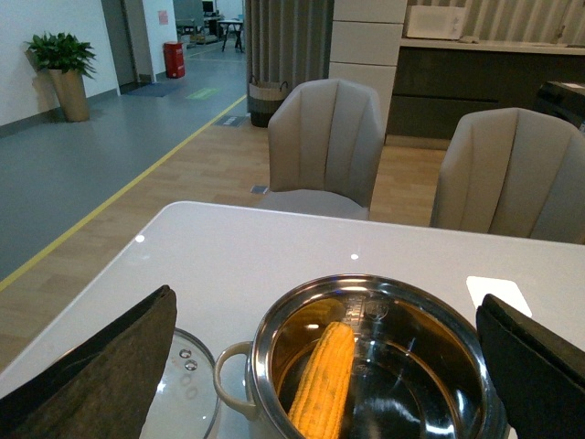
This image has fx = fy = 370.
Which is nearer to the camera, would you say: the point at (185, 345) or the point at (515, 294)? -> point at (185, 345)
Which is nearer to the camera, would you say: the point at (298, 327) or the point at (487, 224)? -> point at (298, 327)
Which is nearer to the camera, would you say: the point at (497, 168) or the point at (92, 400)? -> point at (92, 400)
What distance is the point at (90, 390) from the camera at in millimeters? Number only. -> 64
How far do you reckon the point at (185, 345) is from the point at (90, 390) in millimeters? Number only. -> 477
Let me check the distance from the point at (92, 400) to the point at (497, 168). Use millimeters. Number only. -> 1301
